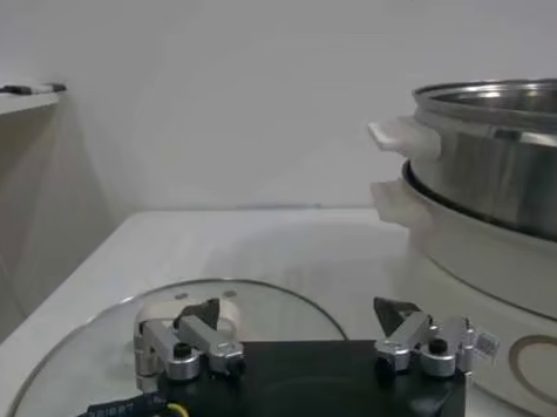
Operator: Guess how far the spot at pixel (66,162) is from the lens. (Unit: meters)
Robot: 0.667 m.
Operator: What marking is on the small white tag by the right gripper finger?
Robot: A QR-style square code
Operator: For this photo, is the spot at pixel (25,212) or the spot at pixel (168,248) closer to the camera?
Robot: The spot at pixel (168,248).
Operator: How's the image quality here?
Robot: Soft and slightly blurry, evenly lit
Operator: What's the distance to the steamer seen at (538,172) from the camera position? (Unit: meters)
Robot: 0.225 m.
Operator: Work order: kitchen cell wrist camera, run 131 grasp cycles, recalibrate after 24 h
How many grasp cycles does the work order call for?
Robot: The work order calls for 131 grasp cycles.
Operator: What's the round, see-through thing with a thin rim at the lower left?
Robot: It looks like a glass lid for a pot.
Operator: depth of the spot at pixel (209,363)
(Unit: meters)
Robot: 0.159 m.
